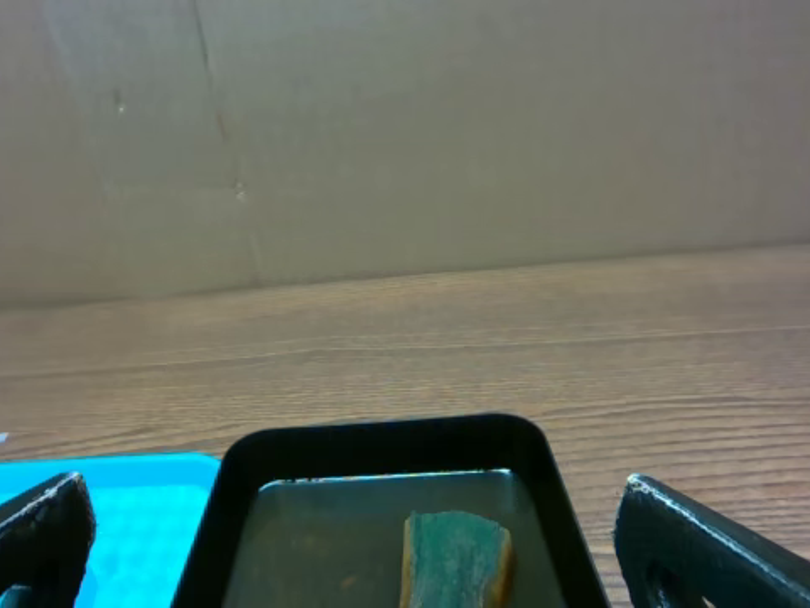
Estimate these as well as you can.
The forward distance from the fingertips along the approach axis to the black tray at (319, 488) is 192 millimetres.
To grasp the black tray, the jaws have to slide left.
